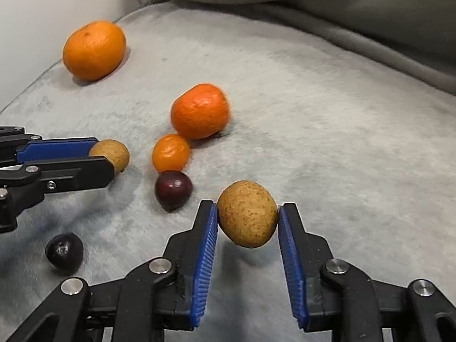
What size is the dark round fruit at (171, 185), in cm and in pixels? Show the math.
Real span ≈ 2.3 cm
Endpoints: (164, 171), (182, 205)
Span in the image = √((182 − 164)² + (205 − 171)²) = 38 px
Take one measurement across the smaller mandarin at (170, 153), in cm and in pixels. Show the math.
Real span ≈ 2.5 cm
Endpoints: (152, 153), (190, 153)
Span in the image = 190 − 152 = 38 px
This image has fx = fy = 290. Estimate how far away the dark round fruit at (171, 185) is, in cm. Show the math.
Distance from the camera = focal length × real span ÷ span in the image = 290 × 2.3 ÷ 38 = 17.6 cm
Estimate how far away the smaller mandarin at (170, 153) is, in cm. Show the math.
Distance from the camera = focal length × real span ÷ span in the image = 290 × 2.5 ÷ 38 = 19.1 cm
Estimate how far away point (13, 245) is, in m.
0.156
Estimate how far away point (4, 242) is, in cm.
15.7
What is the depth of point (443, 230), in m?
0.131
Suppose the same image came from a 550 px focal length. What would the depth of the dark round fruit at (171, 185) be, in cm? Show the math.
Distance from the camera = focal length × real span ÷ span in the image = 550 × 2.3 ÷ 38 = 33.3 cm
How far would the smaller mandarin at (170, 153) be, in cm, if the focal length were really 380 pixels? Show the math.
Distance from the camera = focal length × real span ÷ span in the image = 380 × 2.5 ÷ 38 = 25.0 cm
